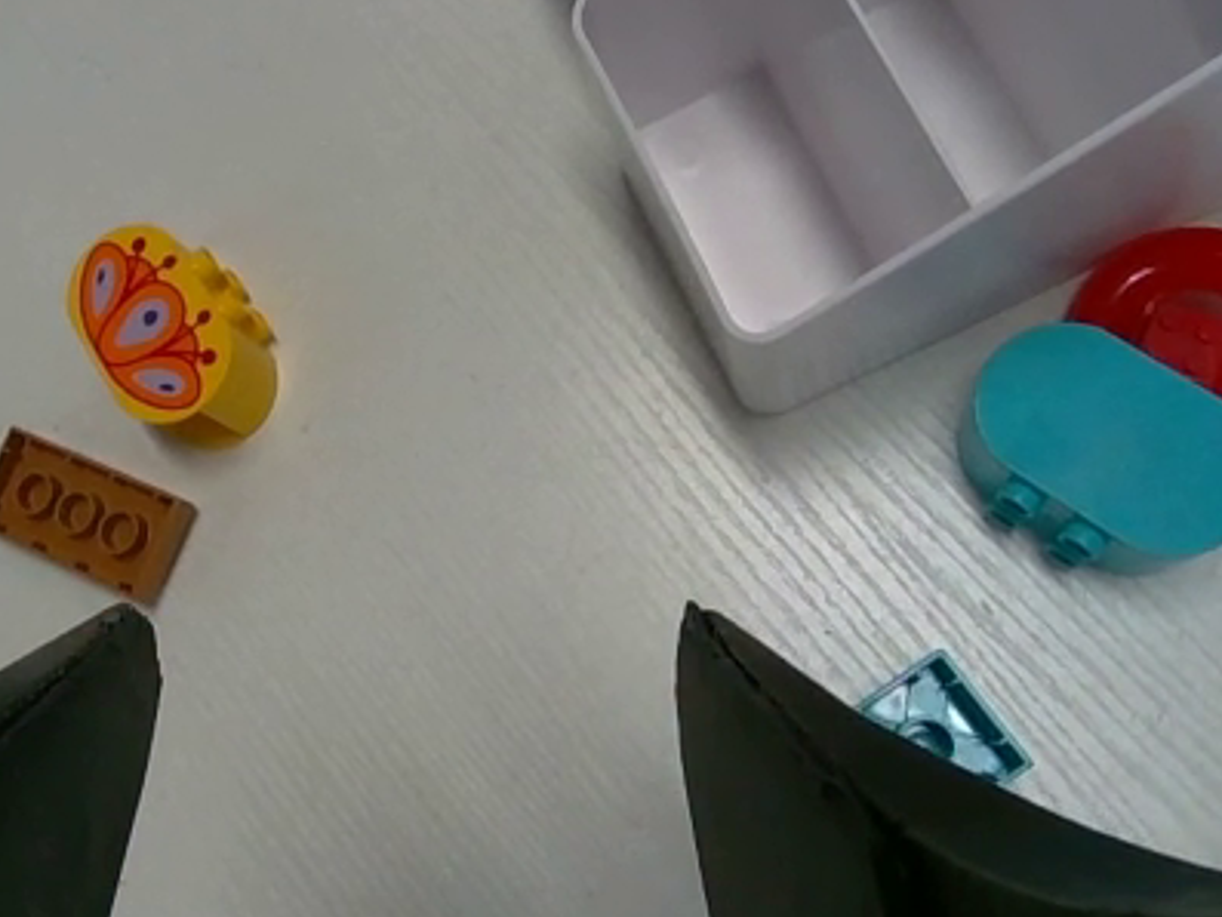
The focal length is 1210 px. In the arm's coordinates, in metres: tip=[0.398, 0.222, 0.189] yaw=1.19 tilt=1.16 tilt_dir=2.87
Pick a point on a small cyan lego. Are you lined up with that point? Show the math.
Small cyan lego: pixel (928, 703)
Spot straight below the gripper: (604, 733)
Offset right in the picture: about 0.078 m
Offset up in the picture: about 0.005 m
Picture right, in the arm's axes = (cos(yaw), sin(yaw)) = (cos(1.19), sin(1.19)) = (0.372, 0.928)
Picture up, in the arm's axes = (-sin(yaw), cos(yaw)) = (-0.928, 0.372)
Move = offset right * picture right + offset up * picture up = 0.078 * (0.372, 0.928) + 0.005 * (-0.928, 0.372) = (0.024, 0.074) m
Goal = tip + move = (0.398, 0.222) + (0.024, 0.074) = (0.422, 0.296) m
Distance to move = sqrt(0.024^2 + 0.074^2) = 0.078 m
Lined up (within 0.02 m)? 0.078 >= 0.02, so no
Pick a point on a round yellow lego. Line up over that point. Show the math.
Round yellow lego: pixel (180, 346)
Spot straight below the gripper: (604, 733)
Offset right in the picture: about -0.109 m
Offset up in the picture: about 0.104 m
Picture right, in the arm's axes = (cos(yaw), sin(yaw)) = (cos(1.19), sin(1.19)) = (0.372, 0.928)
Picture up, in the arm's axes = (-sin(yaw), cos(yaw)) = (-0.928, 0.372)
Move = offset right * picture right + offset up * picture up = -0.109 * (0.372, 0.928) + 0.104 * (-0.928, 0.372) = (-0.137, -0.062) m
Goal = tip + move = (0.398, 0.222) + (-0.137, -0.062) = (0.261, 0.160) m
Distance to move = sqrt((-0.137)^2 + (-0.062)^2) = 0.150 m
Lined up before moving (within 0.02 m)? 0.150 >= 0.02, so no
